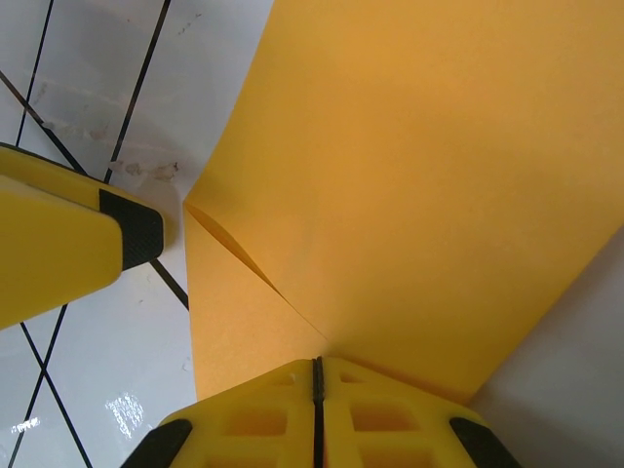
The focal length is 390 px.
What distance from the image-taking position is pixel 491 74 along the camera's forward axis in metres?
0.07

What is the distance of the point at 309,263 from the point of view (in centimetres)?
9.6

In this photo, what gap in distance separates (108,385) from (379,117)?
0.15 meters

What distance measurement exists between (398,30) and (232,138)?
56mm

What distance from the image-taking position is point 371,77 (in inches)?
3.45

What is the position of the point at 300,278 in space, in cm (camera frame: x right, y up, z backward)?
(-0.3, -1.0, -9.8)

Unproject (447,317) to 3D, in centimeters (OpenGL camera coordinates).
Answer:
(2.7, -1.6, -7.7)

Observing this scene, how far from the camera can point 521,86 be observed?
71mm

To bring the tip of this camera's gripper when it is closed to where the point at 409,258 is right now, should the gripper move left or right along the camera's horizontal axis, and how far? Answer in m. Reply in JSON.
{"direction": "right", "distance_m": 0.019}

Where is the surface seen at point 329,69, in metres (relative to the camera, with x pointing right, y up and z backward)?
(0.004, 0.042, -0.095)

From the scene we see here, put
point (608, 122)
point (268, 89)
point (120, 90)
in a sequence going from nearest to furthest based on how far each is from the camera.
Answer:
1. point (608, 122)
2. point (268, 89)
3. point (120, 90)

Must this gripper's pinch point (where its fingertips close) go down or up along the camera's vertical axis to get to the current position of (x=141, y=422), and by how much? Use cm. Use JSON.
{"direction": "down", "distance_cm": 3.5}

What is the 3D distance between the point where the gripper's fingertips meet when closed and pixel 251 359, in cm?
2.4

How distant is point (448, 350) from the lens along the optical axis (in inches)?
3.04

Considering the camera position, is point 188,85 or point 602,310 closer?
point 602,310

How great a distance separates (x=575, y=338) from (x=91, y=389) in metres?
0.18

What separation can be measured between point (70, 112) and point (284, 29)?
13.0cm

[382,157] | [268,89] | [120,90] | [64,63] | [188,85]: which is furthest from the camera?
[64,63]

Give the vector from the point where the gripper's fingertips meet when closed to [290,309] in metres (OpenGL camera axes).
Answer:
(-0.008, 0.016, -0.007)

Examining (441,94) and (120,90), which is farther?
(120,90)

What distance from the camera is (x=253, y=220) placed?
0.357ft

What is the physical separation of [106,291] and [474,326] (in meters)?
0.14

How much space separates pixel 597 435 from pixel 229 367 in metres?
0.09

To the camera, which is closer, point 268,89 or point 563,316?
point 563,316

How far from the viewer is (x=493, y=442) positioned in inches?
2.21

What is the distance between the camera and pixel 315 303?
0.10 m

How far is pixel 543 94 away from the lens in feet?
0.23
